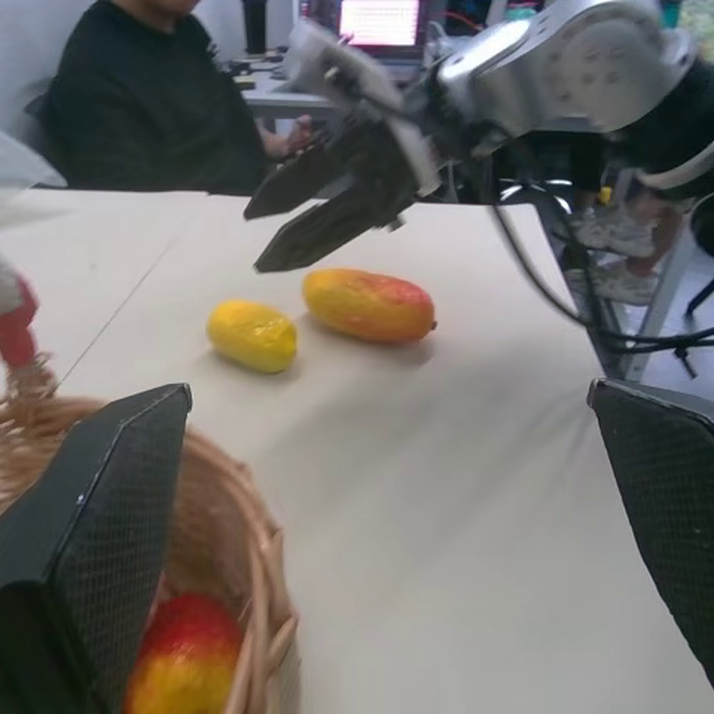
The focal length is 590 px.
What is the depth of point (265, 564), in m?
0.182
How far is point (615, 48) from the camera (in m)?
0.288
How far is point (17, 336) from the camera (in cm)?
23.0
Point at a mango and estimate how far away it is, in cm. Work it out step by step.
Pixel: (369, 305)
Opposite edges: (304, 293), (434, 319)
Size in pixels = sqrt((434 - 304)^2 + (319 - 293)^2) = 133 px
Actual size: about 10.8 cm
Depth = focal length * actual size / size in pixels = 590 * 10.8 / 133 = 47.9 cm
